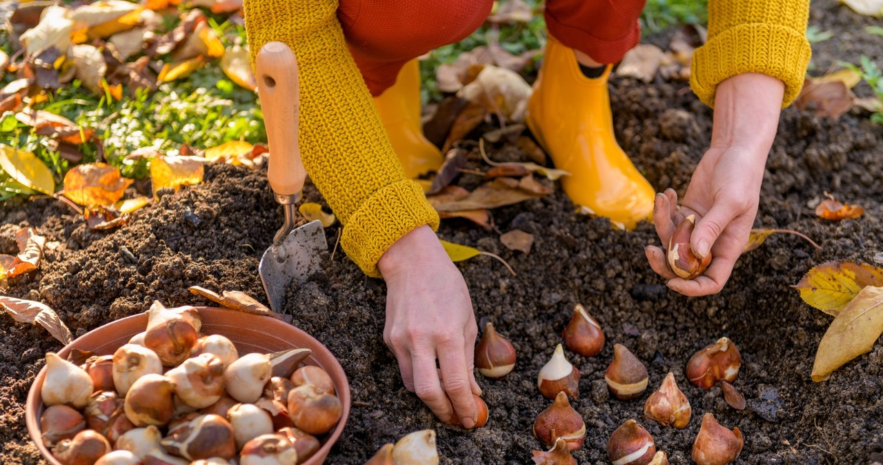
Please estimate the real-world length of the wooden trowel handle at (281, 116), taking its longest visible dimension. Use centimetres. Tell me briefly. It measures roughly 12.1 cm.
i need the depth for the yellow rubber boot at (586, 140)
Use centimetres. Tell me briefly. Roughly 130.2 cm from the viewpoint.
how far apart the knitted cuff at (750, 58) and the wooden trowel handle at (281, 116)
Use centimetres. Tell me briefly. About 44.5 cm.
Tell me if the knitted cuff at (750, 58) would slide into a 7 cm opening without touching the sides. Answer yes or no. no
